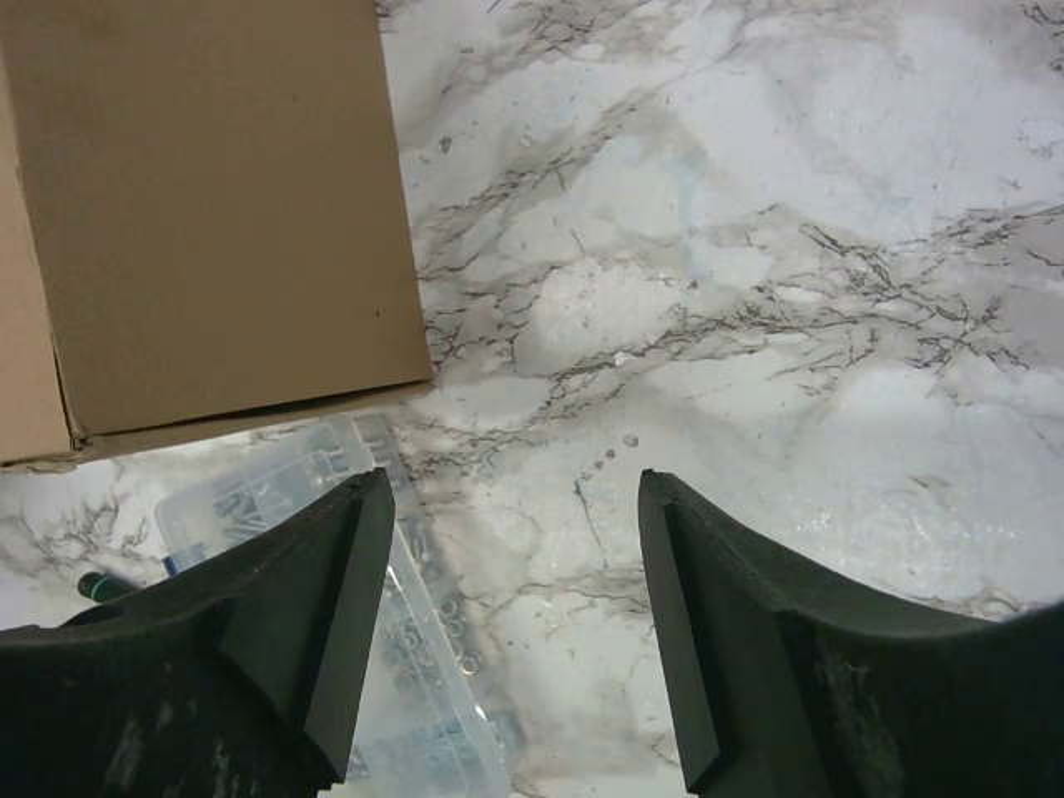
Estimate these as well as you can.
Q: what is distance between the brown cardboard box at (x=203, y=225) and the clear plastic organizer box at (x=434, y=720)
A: Approx. 246 millimeters.
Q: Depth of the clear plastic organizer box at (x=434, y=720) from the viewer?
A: Approx. 318 millimeters.
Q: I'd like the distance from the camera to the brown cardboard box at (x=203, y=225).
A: Approx. 206 millimeters.
